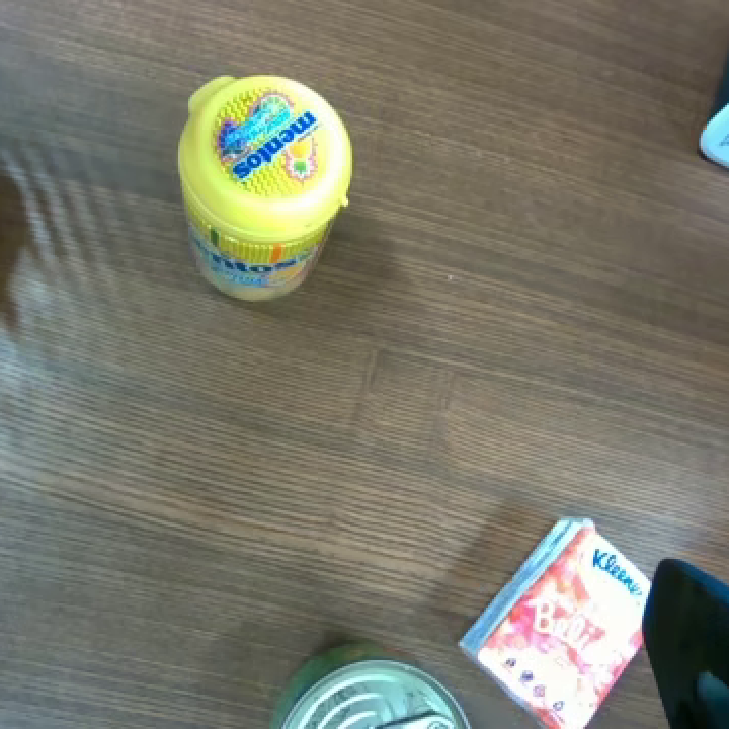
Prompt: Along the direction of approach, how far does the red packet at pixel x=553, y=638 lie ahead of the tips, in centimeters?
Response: About 11.1 centimeters, forward only.

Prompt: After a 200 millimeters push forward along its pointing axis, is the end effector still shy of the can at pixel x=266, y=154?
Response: no

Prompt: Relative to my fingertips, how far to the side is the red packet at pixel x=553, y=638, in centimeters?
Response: 9.2 centimeters right, approximately.

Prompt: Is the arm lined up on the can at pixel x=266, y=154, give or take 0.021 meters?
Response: no

